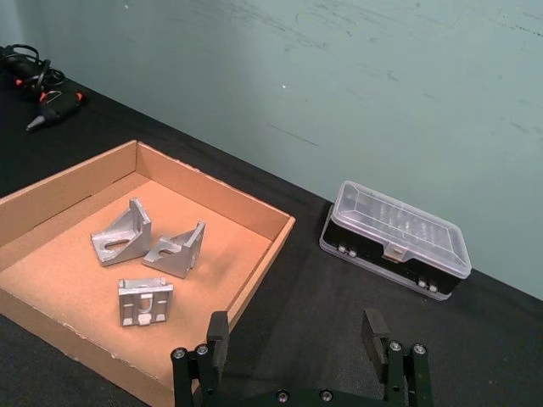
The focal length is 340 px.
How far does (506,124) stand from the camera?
0.56 m

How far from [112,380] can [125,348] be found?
0.02 meters

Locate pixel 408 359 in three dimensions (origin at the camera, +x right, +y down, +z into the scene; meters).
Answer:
(0.055, 0.062, 0.131)

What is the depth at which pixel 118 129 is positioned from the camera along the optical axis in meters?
0.46

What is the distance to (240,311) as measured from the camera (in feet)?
0.85

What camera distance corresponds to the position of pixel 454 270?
342 mm

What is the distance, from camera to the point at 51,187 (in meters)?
0.29

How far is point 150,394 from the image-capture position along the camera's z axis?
197mm

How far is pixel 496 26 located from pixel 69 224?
64.3 cm

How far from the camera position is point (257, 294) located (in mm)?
303

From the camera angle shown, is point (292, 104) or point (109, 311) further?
point (292, 104)

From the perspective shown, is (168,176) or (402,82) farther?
(402,82)

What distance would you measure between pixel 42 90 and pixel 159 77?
0.40 meters

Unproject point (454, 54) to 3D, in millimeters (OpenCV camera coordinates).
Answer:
(305, -249, 549)

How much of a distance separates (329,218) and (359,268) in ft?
0.21

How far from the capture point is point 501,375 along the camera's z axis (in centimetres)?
31.2

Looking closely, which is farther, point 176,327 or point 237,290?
point 237,290

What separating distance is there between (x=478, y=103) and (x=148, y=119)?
1.790ft

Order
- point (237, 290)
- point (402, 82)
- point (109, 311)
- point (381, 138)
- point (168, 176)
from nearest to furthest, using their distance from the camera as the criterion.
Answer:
point (109, 311) → point (237, 290) → point (168, 176) → point (402, 82) → point (381, 138)

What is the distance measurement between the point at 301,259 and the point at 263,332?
0.10m

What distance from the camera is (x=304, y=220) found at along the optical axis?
413mm

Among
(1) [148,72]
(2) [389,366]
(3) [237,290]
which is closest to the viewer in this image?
(2) [389,366]

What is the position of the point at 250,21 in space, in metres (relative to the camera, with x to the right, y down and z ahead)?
(-0.039, -0.358, 0.651)
